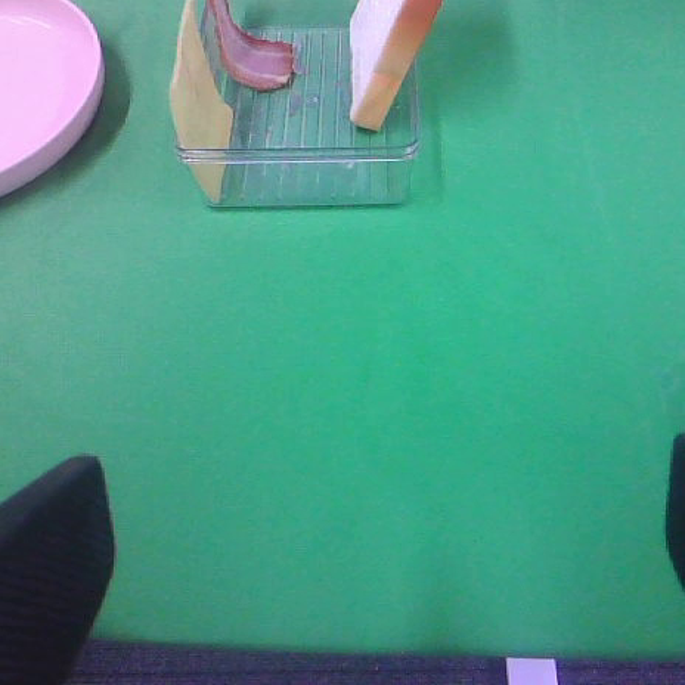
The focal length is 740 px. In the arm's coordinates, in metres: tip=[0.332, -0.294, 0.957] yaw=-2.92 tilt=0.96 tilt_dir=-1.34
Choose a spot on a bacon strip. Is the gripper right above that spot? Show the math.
Bacon strip: pixel (257, 64)
Spot straight below the gripper: (374, 682)
Error right in the picture: about -0.078 m
Error up in the picture: about 0.374 m
Picture right, in the arm's axes = (cos(yaw), sin(yaw)) = (cos(-2.92), sin(-2.92)) = (-0.976, -0.220)
Picture up, in the arm's axes = (-sin(yaw), cos(yaw)) = (0.220, -0.976)
Move = error right * picture right + error up * picture up = -0.078 * (-0.976, -0.220) + 0.374 * (0.220, -0.976) = (0.158, -0.348) m
Target = tip + move = (0.332, -0.294) + (0.158, -0.348) = (0.490, -0.642) m
Distance to move = sqrt(0.158^2 + (-0.348)^2) = 0.382 m
Lined up (within 0.02 m)? 0.382 >= 0.02, so no
